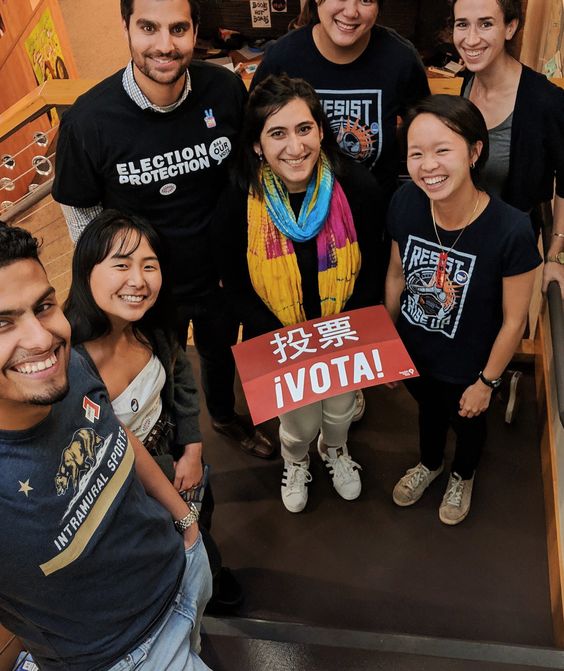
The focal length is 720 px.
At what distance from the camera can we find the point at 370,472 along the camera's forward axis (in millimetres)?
2972

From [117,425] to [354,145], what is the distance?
1.29m

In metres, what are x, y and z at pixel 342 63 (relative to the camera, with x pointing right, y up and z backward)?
(0.18, 0.82, -2.24)

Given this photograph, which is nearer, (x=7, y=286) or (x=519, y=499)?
(x=7, y=286)

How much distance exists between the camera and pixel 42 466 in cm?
123

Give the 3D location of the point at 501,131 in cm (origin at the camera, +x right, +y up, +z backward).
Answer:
(64, 59, -216)

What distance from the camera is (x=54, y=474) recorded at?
125 cm

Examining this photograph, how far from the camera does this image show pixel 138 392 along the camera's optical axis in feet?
5.95

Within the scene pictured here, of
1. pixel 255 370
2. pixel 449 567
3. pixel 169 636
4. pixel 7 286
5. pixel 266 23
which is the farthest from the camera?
pixel 266 23

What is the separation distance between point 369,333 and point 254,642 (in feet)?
3.63

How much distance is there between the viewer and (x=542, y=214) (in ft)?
8.39

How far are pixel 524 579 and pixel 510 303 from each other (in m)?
1.15

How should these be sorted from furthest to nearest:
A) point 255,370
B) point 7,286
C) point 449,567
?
point 449,567
point 255,370
point 7,286

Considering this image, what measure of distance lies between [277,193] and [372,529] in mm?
1393

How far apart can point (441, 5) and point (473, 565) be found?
138 inches

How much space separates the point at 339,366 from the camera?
6.79 feet

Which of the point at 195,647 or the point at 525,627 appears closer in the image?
the point at 195,647

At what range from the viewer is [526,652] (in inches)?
91.2

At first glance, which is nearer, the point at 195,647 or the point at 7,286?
the point at 7,286

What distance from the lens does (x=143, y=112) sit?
2.17 metres

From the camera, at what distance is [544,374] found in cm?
311

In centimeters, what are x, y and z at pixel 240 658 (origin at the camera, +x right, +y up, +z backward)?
(-14, -107, -232)

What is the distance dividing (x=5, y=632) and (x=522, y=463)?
2.04 meters
